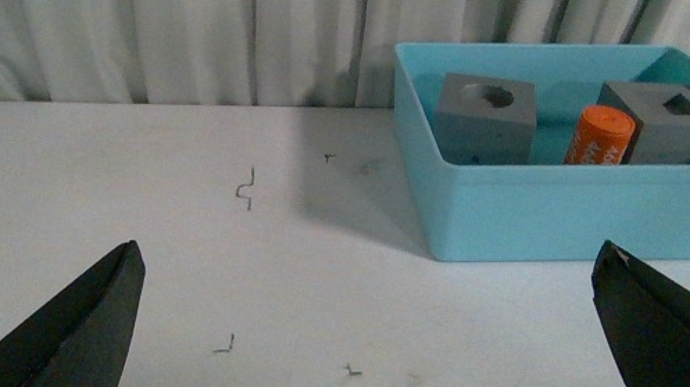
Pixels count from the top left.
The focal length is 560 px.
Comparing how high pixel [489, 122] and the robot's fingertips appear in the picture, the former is higher.
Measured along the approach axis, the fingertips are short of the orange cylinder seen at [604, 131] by 12.5 inches.
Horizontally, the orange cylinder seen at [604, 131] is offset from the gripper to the right.
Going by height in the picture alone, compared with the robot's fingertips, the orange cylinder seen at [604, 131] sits higher.
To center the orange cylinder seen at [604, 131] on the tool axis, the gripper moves 9.4 inches right and 6.3 inches down.
